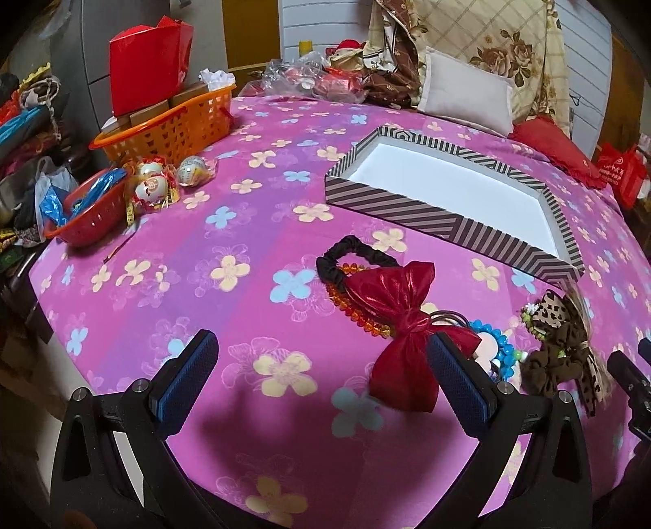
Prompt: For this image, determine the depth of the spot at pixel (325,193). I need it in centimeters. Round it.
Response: 28 centimeters

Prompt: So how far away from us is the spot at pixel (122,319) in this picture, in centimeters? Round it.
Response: 18 centimeters

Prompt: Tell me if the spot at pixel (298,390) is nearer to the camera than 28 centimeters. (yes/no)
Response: yes

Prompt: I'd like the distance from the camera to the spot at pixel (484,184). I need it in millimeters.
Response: 328 millimeters

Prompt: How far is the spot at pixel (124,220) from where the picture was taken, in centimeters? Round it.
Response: 29 centimeters

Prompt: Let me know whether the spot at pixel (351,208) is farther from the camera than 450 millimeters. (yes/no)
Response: no

